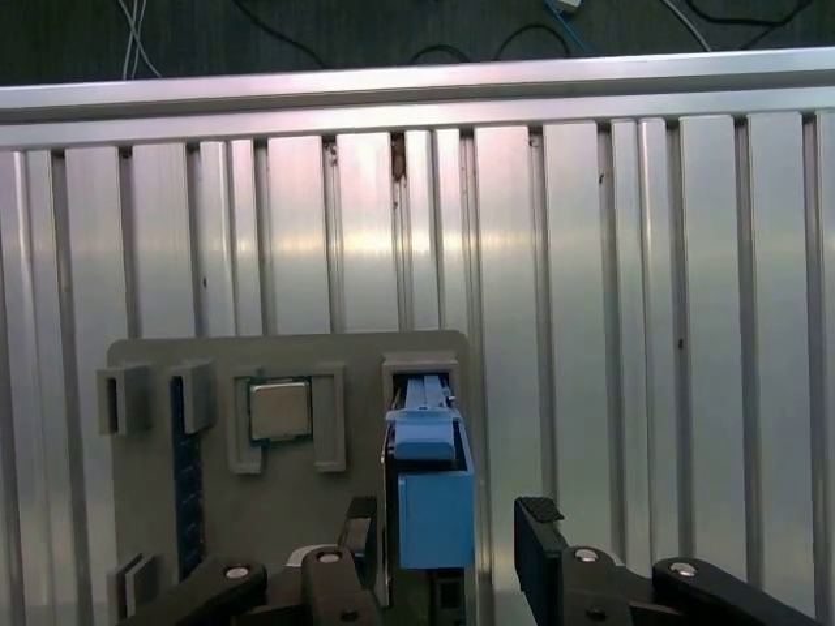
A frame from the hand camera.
What width must the gripper clear to close on the small square chip @ column 279, row 411? Round it. Spell it out.

three centimetres

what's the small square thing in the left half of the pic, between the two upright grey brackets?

a processor chip with a metal lid

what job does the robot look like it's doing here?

handling computer parts at a fixture

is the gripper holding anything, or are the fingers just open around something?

not clearly holding anything; fingers open around the blue part

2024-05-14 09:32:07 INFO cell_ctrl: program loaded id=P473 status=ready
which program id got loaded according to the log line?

The log shows program P473 was loaded.

